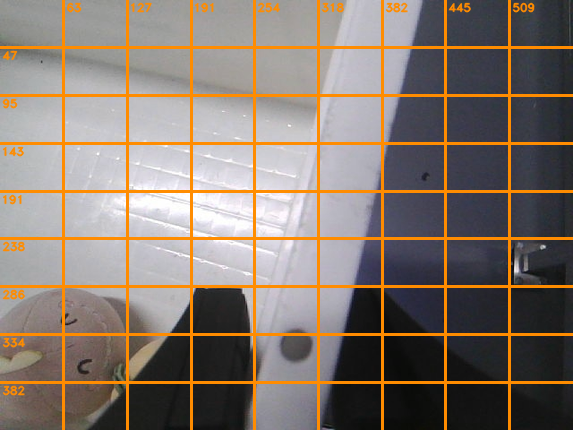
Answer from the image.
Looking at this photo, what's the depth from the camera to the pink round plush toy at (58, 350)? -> About 245mm.
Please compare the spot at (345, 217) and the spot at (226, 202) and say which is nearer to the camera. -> The spot at (345, 217).
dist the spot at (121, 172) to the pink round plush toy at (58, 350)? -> About 138mm.
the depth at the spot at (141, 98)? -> About 337mm.
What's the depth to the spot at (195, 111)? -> About 328mm.
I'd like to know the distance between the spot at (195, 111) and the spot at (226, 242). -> About 100mm.
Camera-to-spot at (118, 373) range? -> About 295mm.
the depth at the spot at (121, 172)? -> About 336mm.
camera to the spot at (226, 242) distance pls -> About 313mm.
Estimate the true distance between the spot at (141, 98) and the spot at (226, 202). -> About 105mm.
